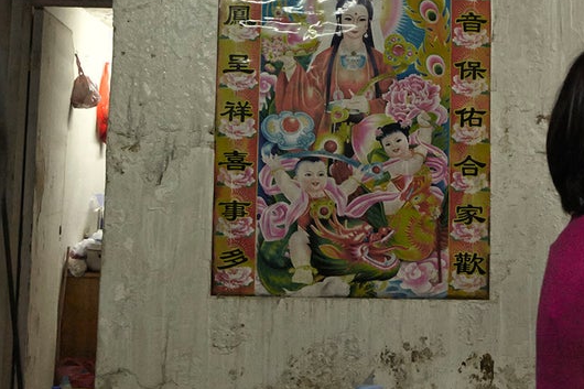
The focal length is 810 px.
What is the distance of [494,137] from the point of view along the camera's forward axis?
2.34 metres

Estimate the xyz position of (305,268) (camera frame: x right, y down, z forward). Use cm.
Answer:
(4, 20, 235)

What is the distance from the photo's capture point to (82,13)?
5896 mm

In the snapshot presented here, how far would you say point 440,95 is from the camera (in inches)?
91.6

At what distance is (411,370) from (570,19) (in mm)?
1129

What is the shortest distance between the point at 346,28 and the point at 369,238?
616 millimetres

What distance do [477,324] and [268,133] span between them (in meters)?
0.81

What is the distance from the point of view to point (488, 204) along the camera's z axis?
2347 millimetres

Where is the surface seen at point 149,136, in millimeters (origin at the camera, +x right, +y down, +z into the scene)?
(-406, -173, 2353)

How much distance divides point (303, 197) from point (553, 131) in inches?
44.0

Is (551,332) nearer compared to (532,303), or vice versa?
(551,332)

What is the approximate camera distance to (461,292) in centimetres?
235

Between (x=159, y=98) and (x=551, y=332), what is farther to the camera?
(x=159, y=98)

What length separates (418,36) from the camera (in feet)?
7.62

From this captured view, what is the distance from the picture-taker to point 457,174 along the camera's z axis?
2.34 metres

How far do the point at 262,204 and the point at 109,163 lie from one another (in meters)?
0.45

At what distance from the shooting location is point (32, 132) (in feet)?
15.0

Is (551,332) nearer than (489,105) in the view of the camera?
Yes

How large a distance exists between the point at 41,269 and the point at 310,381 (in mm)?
3047

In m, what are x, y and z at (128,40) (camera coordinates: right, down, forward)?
(-0.47, -0.45, 2.33)

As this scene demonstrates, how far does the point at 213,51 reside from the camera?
234 cm
